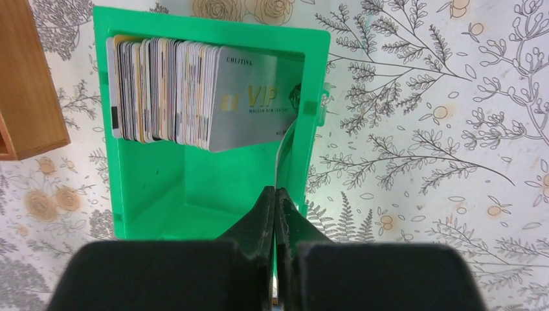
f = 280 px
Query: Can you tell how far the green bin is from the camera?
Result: around 9.7 in
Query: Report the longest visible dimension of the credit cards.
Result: around 4.3 in
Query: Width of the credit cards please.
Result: around 2.1 in
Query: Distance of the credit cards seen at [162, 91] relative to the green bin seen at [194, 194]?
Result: around 4.7 in
